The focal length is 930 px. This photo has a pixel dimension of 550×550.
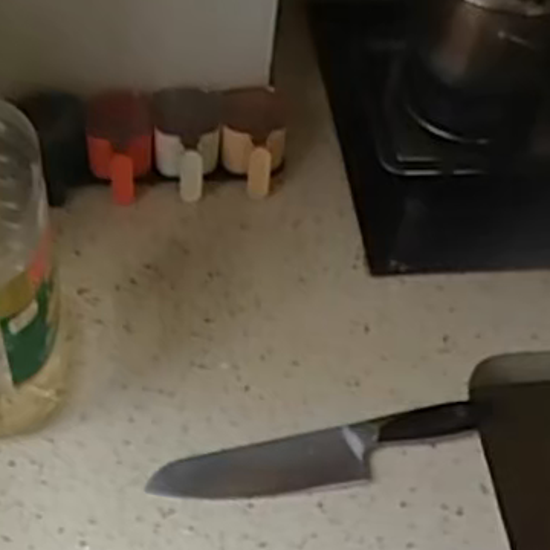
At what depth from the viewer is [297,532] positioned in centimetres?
71.5

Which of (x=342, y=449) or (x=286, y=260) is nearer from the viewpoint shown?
(x=342, y=449)

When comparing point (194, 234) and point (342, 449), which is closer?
point (342, 449)

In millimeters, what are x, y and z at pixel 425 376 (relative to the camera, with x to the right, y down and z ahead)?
(133, 91, 828)

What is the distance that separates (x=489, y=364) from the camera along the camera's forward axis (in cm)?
85.3

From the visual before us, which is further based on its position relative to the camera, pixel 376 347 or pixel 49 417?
pixel 376 347

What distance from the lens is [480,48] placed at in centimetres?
89.7

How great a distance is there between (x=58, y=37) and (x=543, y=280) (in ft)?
1.701

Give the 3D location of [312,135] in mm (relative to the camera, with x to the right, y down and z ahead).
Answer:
(38, -144, 972)

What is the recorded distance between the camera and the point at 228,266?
0.885 m

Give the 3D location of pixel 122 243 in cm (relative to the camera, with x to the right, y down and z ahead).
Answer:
(-14.6, -3.0, 88.7)

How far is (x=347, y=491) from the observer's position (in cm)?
73.9

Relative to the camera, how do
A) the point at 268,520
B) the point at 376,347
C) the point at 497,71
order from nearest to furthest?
the point at 268,520, the point at 376,347, the point at 497,71

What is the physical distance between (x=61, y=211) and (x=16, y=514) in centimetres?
32.3

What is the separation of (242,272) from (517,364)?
0.880ft

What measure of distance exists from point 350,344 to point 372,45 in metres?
0.383

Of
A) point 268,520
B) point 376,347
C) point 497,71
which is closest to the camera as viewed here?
point 268,520

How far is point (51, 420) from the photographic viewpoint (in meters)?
0.754

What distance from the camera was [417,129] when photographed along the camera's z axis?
100.0 centimetres

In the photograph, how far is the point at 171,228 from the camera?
2.980 ft

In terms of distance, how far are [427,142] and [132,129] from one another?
1.030 ft

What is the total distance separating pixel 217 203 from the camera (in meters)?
0.942

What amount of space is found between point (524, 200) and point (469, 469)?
0.325 meters
